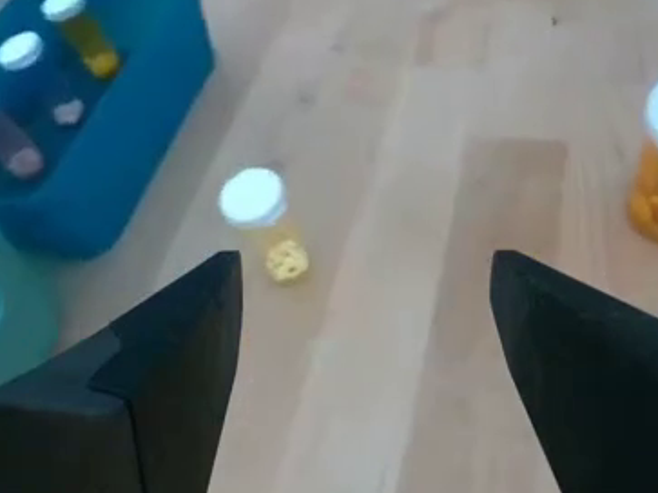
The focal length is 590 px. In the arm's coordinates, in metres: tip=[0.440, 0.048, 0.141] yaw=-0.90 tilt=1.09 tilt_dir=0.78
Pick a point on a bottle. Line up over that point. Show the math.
Bottle: pixel (252, 196)
Going straight down, the gripper lands at: (428, 483)
Offset right in the picture: about -0.053 m
Offset up in the picture: about 0.093 m
Picture right, in the arm's axes = (cos(yaw), sin(yaw)) = (cos(-0.90), sin(-0.90)) = (0.622, -0.783)
Picture up, in the arm's axes = (-sin(yaw), cos(yaw)) = (0.783, 0.622)
Move = offset right * picture right + offset up * picture up = -0.053 * (0.622, -0.783) + 0.093 * (0.783, 0.622) = (0.040, 0.099) m
Target = tip + move = (0.440, 0.048) + (0.040, 0.099) = (0.480, 0.147) m
Distance to move = sqrt(0.040^2 + 0.099^2) = 0.107 m
Lined up already (within 0.02 m)? 0.107 >= 0.02, so no
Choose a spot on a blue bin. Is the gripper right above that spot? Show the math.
Blue bin: pixel (64, 211)
Going straight down, the gripper lands at: (428, 483)
Offset right in the picture: about -0.154 m
Offset up in the picture: about 0.115 m
Picture right, in the arm's axes = (cos(yaw), sin(yaw)) = (cos(-0.90), sin(-0.90)) = (0.622, -0.783)
Picture up, in the arm's axes = (-sin(yaw), cos(yaw)) = (0.783, 0.622)
Move = offset right * picture right + offset up * picture up = -0.154 * (0.622, -0.783) + 0.115 * (0.783, 0.622) = (-0.006, 0.192) m
Target = tip + move = (0.440, 0.048) + (-0.006, 0.192) = (0.434, 0.240) m
Distance to move = sqrt((-0.006)^2 + 0.192^2) = 0.192 m
Lined up (within 0.02 m)? 0.192 >= 0.02, so no
